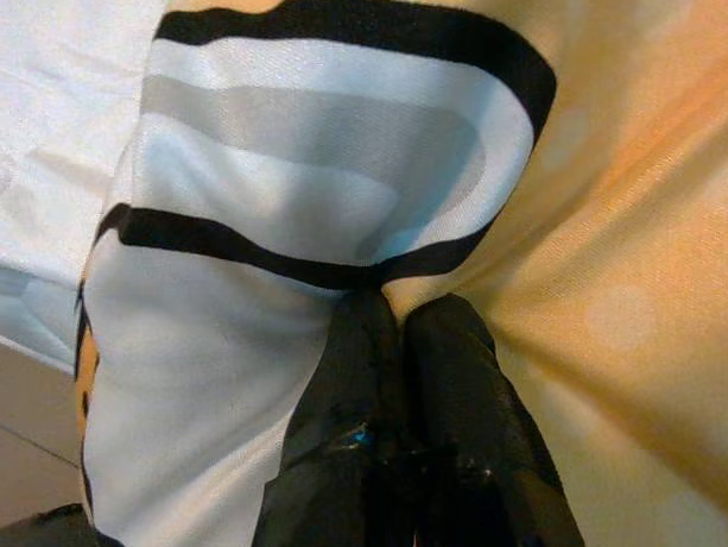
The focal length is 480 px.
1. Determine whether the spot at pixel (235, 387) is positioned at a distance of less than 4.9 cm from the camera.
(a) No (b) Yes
(a) No
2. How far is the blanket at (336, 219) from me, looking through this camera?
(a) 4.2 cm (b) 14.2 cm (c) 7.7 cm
(c) 7.7 cm
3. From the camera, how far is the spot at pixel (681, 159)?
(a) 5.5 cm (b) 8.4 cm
(b) 8.4 cm
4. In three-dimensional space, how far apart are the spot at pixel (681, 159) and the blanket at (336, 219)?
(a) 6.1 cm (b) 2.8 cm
(a) 6.1 cm
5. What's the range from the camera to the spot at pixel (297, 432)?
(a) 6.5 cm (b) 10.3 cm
(a) 6.5 cm
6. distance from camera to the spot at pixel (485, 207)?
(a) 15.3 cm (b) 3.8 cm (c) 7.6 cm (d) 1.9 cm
(c) 7.6 cm
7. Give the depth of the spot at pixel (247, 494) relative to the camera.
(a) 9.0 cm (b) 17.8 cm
(a) 9.0 cm
